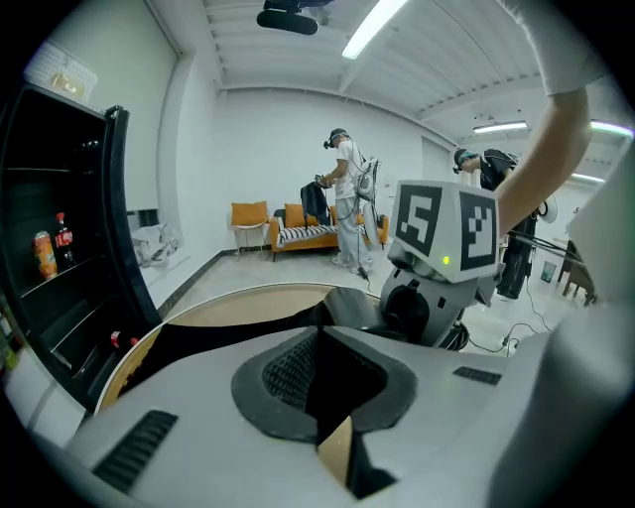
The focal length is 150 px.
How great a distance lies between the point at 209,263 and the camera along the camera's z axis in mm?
1642

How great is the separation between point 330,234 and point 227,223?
61.71 inches

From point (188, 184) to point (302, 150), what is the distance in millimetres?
1697

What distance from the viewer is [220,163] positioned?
71.72 inches

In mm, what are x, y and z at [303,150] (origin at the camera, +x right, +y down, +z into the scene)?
(-258, -1613, 2107)

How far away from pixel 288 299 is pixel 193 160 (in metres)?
1.90

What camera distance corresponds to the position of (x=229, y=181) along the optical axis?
6.357ft

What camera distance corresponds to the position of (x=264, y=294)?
39.4 cm

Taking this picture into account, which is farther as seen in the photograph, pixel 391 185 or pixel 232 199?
pixel 391 185

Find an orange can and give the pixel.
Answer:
(42, 253)

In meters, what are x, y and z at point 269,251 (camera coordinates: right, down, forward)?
(-0.780, -0.002, 2.269)

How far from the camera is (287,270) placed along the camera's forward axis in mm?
1608

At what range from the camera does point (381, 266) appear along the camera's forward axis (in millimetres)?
1700

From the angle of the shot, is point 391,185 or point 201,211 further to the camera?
point 391,185

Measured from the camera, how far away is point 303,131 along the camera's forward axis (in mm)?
2016

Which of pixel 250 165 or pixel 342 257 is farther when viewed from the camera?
pixel 250 165

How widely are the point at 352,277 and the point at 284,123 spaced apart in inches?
98.11

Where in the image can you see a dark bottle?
(61, 236)

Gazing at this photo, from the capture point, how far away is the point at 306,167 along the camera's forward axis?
2.19m
